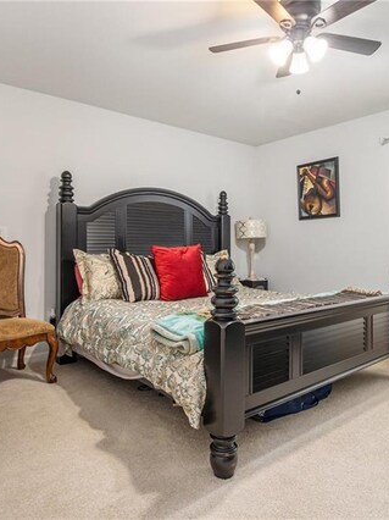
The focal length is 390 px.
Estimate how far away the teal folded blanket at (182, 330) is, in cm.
210.0
